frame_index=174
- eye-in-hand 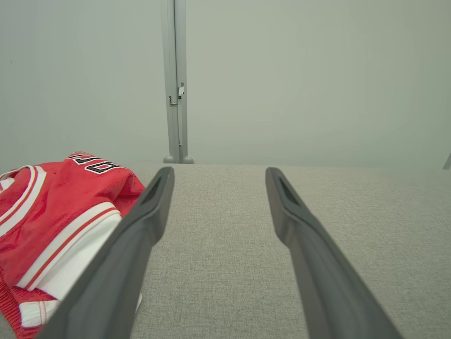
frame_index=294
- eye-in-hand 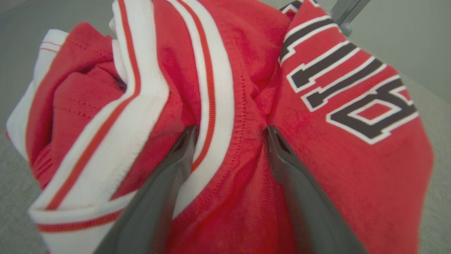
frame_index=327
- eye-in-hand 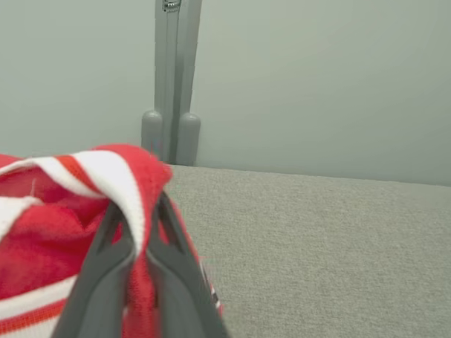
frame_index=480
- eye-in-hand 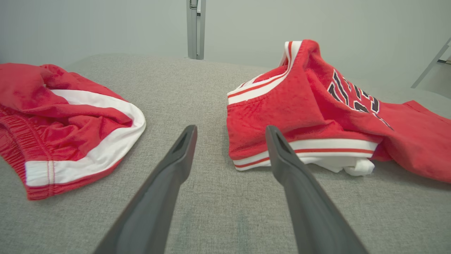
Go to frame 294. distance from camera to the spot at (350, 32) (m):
0.423
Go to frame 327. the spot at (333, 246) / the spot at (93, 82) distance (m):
0.418
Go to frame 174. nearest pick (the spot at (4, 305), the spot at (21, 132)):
spot at (4, 305)
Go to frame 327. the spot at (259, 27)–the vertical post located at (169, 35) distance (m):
0.122
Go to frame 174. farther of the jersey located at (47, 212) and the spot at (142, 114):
spot at (142, 114)
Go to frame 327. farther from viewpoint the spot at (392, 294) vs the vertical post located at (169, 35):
vertical post located at (169, 35)
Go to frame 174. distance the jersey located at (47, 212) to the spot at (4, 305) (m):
0.088
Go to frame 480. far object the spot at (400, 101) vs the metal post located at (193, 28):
metal post located at (193, 28)
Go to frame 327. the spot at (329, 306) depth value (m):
0.262
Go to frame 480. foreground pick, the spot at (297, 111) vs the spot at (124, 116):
spot at (297, 111)
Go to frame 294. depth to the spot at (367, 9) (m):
0.375
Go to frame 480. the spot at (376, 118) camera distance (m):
0.164
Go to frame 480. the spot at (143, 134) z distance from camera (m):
0.197
